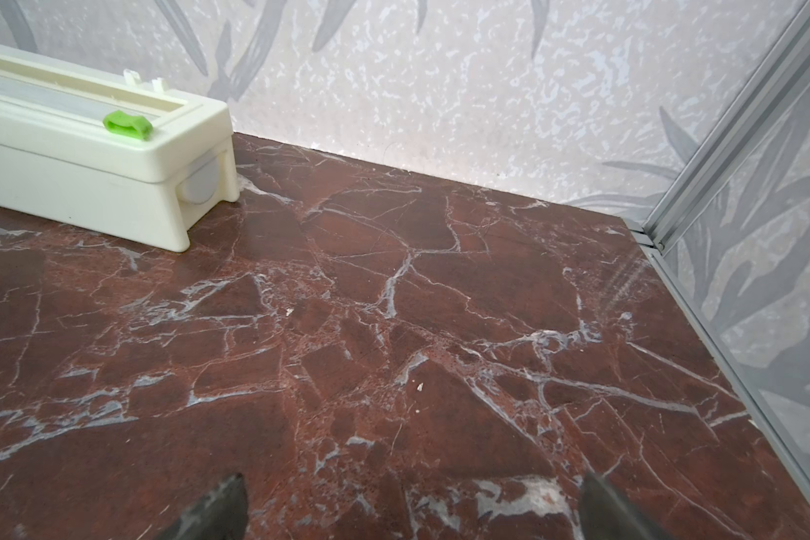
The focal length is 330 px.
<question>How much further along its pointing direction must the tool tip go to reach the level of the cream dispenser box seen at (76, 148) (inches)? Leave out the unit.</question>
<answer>6.0</answer>
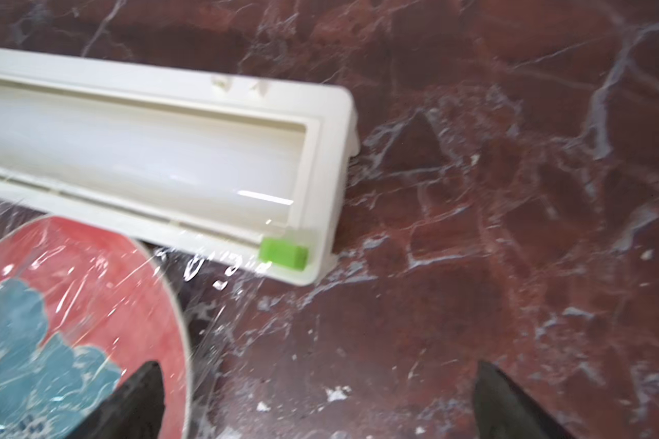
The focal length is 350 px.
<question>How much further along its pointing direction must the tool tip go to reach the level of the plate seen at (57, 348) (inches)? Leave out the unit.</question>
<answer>4.4</answer>
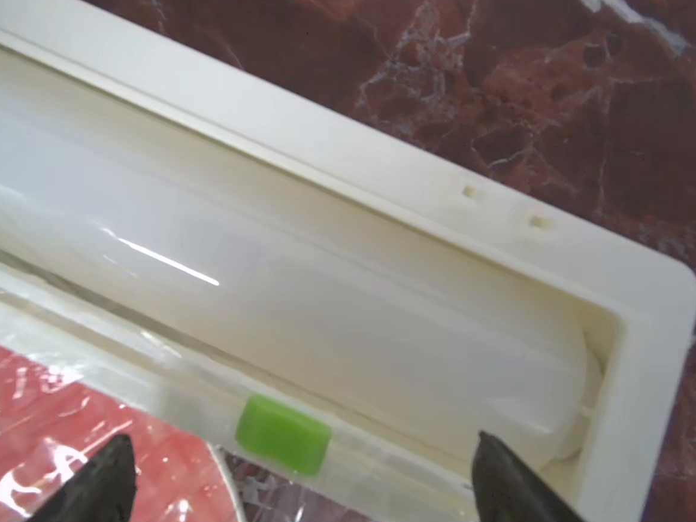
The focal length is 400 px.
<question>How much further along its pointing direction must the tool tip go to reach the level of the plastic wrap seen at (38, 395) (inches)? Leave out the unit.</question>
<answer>2.1</answer>
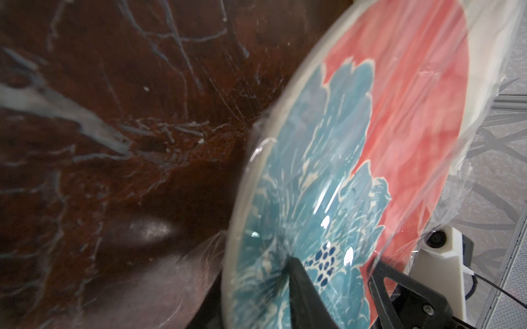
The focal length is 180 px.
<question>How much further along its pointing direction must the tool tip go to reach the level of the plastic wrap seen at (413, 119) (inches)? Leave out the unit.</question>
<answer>2.5</answer>
